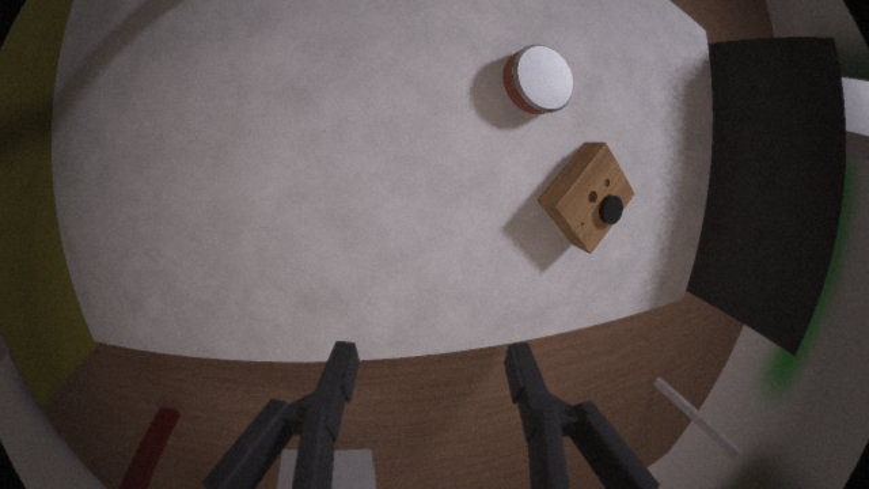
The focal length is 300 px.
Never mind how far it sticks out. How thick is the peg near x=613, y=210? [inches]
1.5 in.
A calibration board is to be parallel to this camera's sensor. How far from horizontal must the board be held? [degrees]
21°.
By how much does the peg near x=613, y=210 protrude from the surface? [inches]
0.4 in.
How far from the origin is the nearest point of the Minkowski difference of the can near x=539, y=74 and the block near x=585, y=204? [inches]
2.7 in.
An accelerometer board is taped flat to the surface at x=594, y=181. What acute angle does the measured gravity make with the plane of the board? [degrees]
90°.
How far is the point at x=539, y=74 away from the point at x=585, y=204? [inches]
6.6 in.
